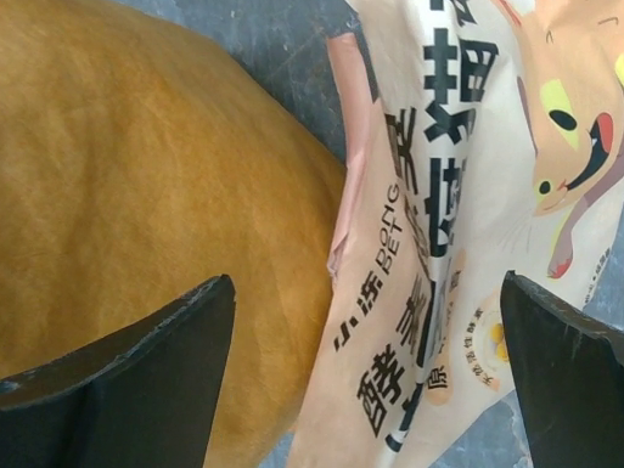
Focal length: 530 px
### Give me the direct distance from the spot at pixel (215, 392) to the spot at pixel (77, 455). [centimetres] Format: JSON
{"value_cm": 6.2}

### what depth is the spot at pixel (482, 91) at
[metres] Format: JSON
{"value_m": 0.134}

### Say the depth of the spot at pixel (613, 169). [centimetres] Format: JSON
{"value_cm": 19.3}

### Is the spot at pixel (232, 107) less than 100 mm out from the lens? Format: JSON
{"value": false}

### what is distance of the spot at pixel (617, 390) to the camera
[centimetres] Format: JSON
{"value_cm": 7.5}

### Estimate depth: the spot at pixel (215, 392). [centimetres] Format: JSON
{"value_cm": 13.4}

